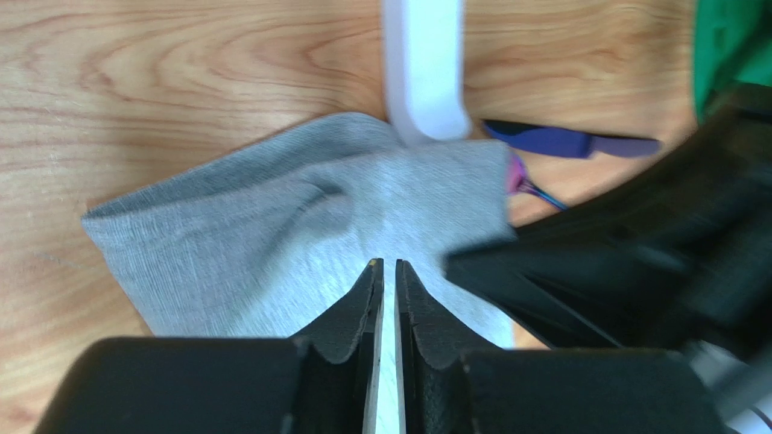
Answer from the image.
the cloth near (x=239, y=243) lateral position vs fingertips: left by 56 mm
